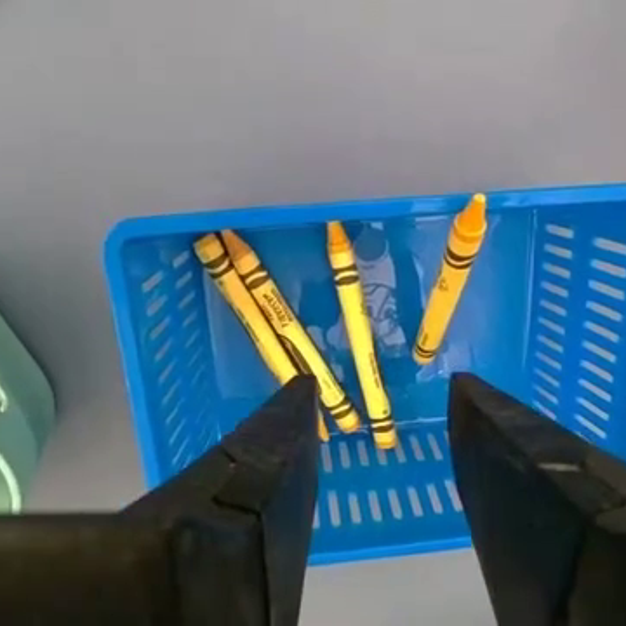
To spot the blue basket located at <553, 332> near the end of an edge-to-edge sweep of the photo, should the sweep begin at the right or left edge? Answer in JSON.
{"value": "left"}
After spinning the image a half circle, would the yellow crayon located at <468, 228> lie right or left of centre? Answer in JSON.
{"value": "left"}
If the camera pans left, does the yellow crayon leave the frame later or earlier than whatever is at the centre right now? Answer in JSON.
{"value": "earlier"}
